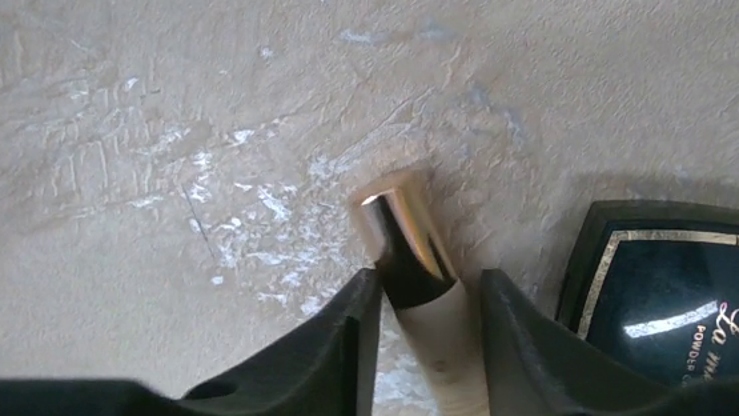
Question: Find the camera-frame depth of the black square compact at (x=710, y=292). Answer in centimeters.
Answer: about 13.0 centimeters

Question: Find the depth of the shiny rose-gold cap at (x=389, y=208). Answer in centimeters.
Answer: about 13.9 centimeters

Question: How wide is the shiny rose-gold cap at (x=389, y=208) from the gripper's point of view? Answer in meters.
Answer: about 0.018 meters

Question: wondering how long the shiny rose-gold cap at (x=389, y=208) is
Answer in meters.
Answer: about 0.033 meters

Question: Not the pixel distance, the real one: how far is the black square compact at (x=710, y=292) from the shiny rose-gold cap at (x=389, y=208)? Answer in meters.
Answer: about 0.076 meters

